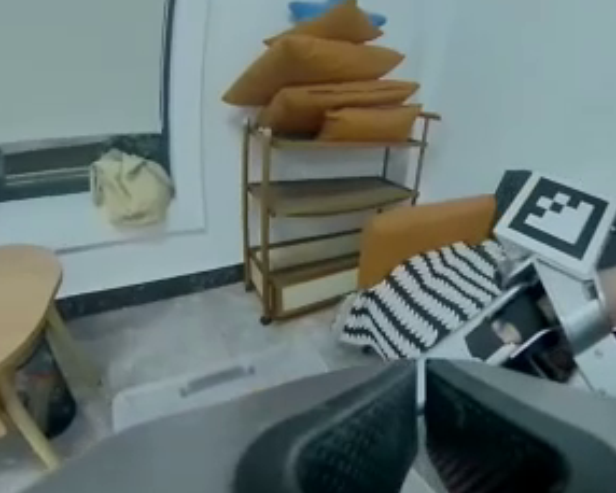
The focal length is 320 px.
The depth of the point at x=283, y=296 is 121.7 centimeters.
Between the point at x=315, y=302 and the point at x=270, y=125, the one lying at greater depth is the point at x=315, y=302.
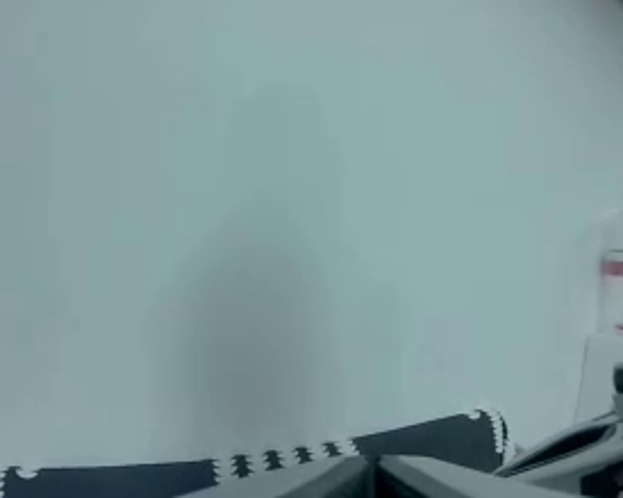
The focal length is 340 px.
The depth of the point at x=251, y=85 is 70.5 centimeters.
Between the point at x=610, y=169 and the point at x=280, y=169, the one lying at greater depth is the point at x=610, y=169.
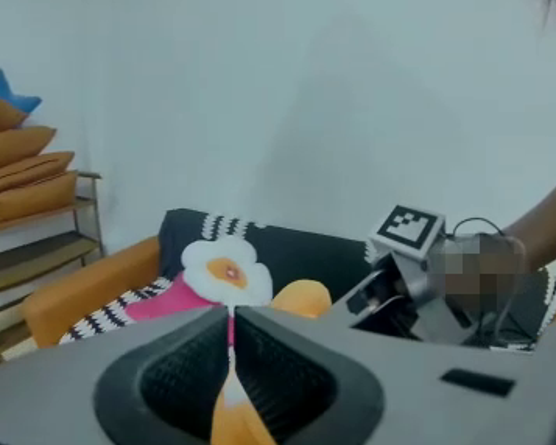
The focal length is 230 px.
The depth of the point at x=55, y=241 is 85.5 centimeters.
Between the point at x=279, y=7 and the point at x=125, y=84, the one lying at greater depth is the point at x=125, y=84.
